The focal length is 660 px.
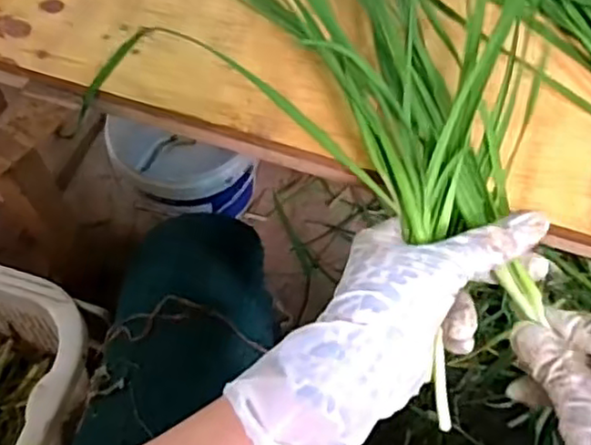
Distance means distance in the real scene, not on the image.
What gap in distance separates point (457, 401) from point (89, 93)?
2.306 feet

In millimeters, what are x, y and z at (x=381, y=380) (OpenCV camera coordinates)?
(39, 74, 320)

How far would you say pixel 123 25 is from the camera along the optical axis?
477mm

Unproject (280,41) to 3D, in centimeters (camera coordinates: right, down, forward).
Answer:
(-1.2, -13.0, 46.7)

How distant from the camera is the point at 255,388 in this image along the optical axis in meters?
0.312

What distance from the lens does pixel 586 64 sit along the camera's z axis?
46.0 cm

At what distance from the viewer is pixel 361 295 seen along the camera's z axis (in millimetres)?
324

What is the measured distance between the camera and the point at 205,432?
1.035 ft

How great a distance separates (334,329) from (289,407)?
0.041 m

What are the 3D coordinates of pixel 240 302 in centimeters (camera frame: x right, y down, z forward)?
(-4.6, 6.4, 53.4)

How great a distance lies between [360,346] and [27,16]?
0.363m

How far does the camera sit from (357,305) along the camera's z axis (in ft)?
1.059

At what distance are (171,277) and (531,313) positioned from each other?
10.62 inches

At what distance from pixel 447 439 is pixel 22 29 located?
2.477 ft

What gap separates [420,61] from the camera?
15.72 inches

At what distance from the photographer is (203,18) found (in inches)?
18.86

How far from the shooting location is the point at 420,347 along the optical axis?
0.333 meters
